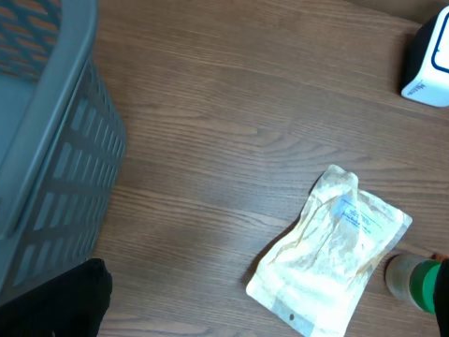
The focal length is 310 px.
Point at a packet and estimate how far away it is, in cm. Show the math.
Position in the image: (308, 282)
Endpoints: (293, 229), (367, 282)
Apparent span = √((367 − 293)² + (282 − 229)²) = 91 px
Physical span ≈ 12.3 cm
Distance = focal length × physical span / apparent span = 310 × 12.3 / 91 = 41.9 cm
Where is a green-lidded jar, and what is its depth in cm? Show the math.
Position in the image: (412, 271)
Endpoints: (408, 302), (414, 255)
Apparent span = √((414 − 408)² + (302 − 255)²) = 47 px
Physical span ≈ 6.5 cm
Distance = focal length × physical span / apparent span = 310 × 6.5 / 47 = 42.9 cm
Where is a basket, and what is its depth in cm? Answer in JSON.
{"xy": [42, 134], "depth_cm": 15.7}
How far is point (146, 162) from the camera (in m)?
0.43
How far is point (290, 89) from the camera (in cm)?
47.2
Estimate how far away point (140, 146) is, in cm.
42.8
